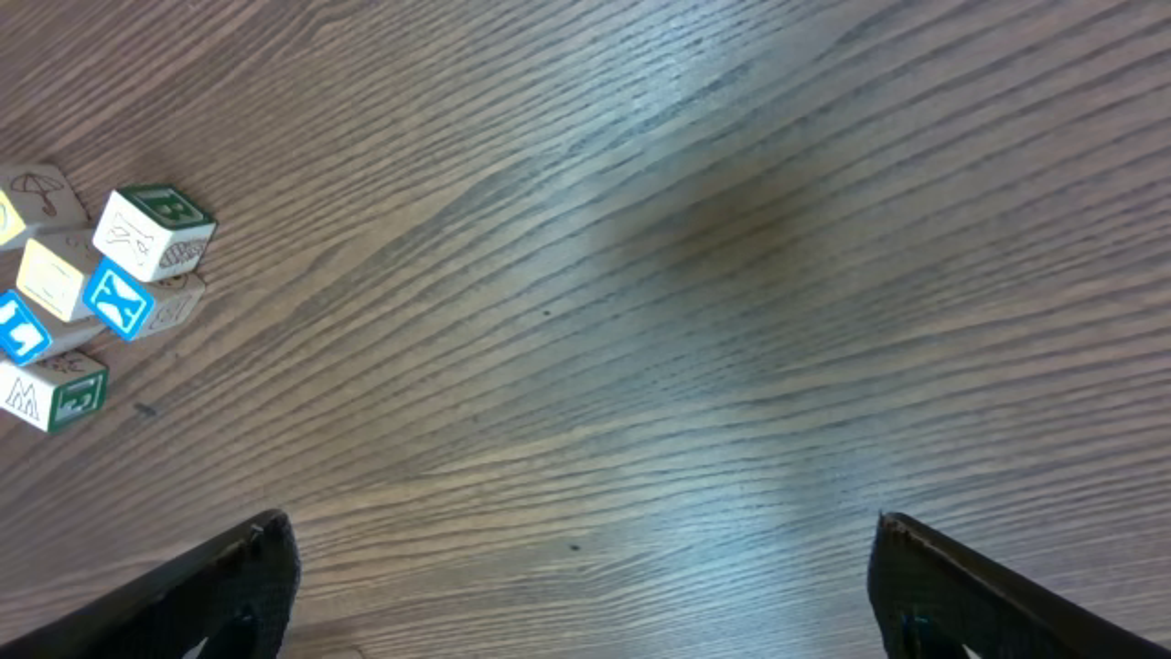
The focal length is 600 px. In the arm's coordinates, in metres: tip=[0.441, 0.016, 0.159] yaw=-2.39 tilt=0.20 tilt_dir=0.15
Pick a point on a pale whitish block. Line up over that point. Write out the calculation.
Pale whitish block: at (42, 209)
Going straight down, the gripper lands at: (648, 291)
Offset right in the picture ≈ -0.280 m
Offset up in the picture ≈ 0.030 m
Picture right, in the arm's axes = (cos(yaw), sin(yaw)) = (cos(-2.39), sin(-2.39)) = (-0.731, -0.683)
Picture up, in the arm's axes = (-sin(yaw), cos(yaw)) = (0.683, -0.731)
Move = offset right × picture right + offset up × picture up = -0.280 × (-0.731, -0.683) + 0.030 × (0.683, -0.731) = (0.225, 0.169) m
Target = tip + move = (0.441, 0.016) + (0.225, 0.169) = (0.666, 0.185) m
Distance to move = √(0.225² + 0.169²) = 0.281 m
Lined up before moving (within 0.02 m)? 0.281 ≥ 0.02, so no
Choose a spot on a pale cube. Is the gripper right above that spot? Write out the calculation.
Pale cube: at (59, 264)
Going straight down, the gripper lands at: (648, 291)
Offset right in the picture ≈ -0.265 m
Offset up in the picture ≈ 0.007 m
Picture right, in the arm's axes = (cos(yaw), sin(yaw)) = (cos(-2.39), sin(-2.39)) = (-0.731, -0.683)
Picture up, in the arm's axes = (-sin(yaw), cos(yaw)) = (0.683, -0.731)
Move = offset right × picture right + offset up × picture up = -0.265 × (-0.731, -0.683) + 0.007 × (0.683, -0.731) = (0.198, 0.176) m
Target = tip + move = (0.441, 0.016) + (0.198, 0.176) = (0.639, 0.192) m
Distance to move = √(0.198² + 0.176²) = 0.265 m
Lined up (within 0.02 m)? 0.265 ≥ 0.02, so no
